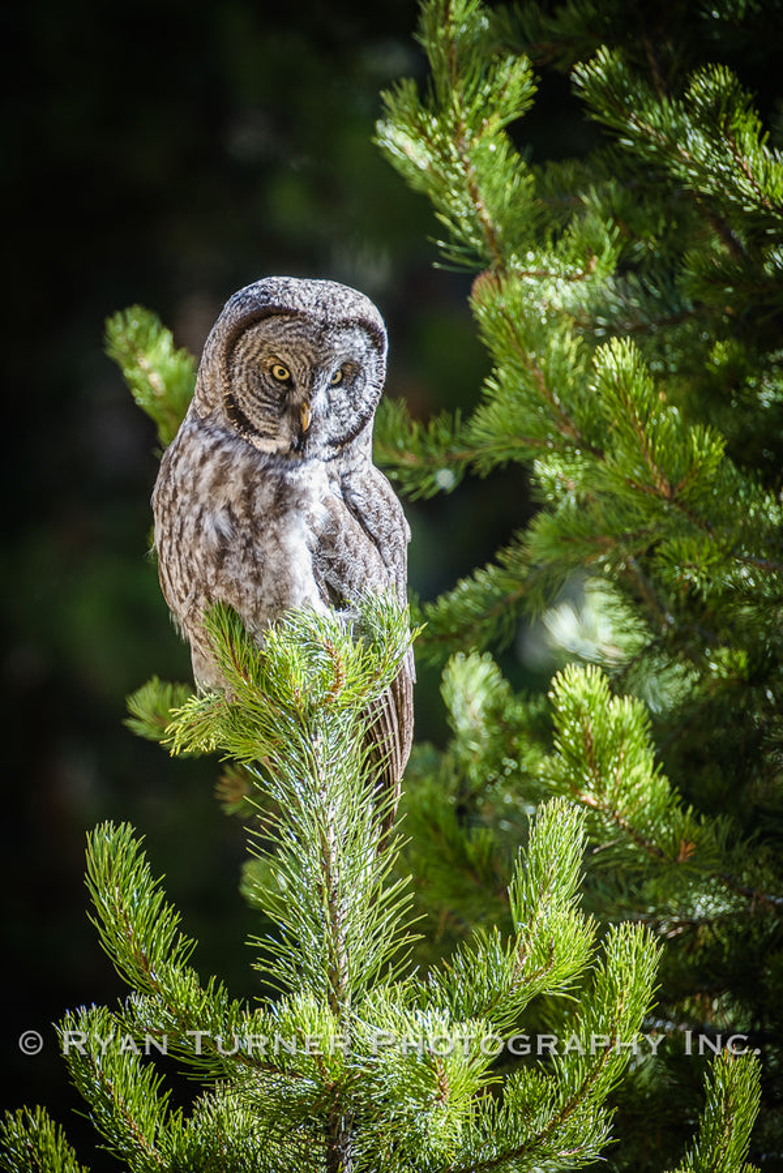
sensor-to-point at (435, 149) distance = 1.8 m
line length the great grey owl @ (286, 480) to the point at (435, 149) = 0.4 m
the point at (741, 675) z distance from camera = 1.8 m
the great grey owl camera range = 1.6 m
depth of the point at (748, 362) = 1.8 m
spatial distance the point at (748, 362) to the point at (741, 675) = 0.4 m
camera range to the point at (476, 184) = 1.8 m
